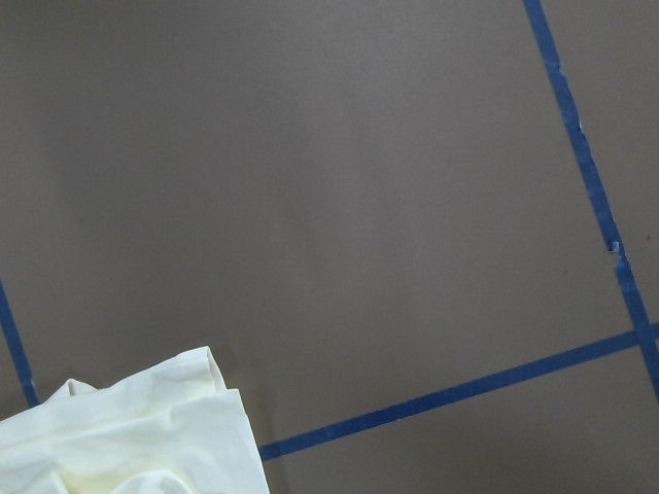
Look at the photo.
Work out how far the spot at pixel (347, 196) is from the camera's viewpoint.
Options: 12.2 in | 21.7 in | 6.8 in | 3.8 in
12.2 in
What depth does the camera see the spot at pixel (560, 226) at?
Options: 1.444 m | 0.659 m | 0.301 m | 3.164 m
0.301 m
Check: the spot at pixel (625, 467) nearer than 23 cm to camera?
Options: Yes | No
No
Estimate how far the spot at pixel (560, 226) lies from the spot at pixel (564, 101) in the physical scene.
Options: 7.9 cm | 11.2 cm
7.9 cm
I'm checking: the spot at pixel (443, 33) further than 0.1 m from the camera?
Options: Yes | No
Yes
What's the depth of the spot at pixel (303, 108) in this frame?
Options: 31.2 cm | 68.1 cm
31.2 cm
